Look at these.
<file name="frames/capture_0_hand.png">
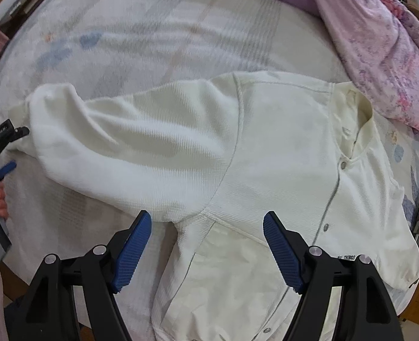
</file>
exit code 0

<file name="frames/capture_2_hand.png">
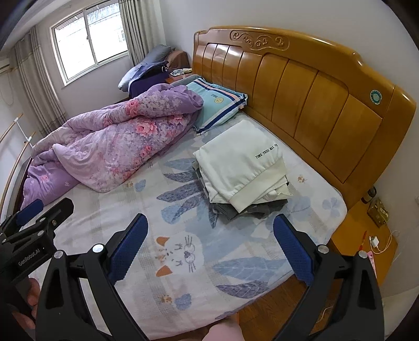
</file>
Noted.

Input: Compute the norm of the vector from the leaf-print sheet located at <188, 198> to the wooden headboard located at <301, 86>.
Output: roughly 67.3 cm
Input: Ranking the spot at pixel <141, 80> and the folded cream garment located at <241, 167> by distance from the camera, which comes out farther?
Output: the spot at pixel <141, 80>
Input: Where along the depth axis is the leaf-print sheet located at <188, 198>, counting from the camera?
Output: roughly 67.9 cm
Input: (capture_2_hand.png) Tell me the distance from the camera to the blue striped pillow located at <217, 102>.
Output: roughly 89.4 cm
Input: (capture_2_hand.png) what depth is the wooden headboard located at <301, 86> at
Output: roughly 52.2 cm
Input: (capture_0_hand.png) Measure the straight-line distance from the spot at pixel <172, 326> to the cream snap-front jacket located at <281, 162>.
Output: roughly 35.7 cm
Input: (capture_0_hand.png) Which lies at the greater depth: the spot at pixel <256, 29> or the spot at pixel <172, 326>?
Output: the spot at pixel <256, 29>
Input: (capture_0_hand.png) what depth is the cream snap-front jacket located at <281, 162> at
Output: roughly 29.4 cm
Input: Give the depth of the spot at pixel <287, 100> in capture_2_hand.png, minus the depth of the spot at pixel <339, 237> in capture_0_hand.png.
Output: 31.3 cm
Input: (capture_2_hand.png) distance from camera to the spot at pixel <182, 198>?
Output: roughly 68.6 cm
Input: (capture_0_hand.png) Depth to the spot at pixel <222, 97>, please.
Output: roughly 29.8 cm
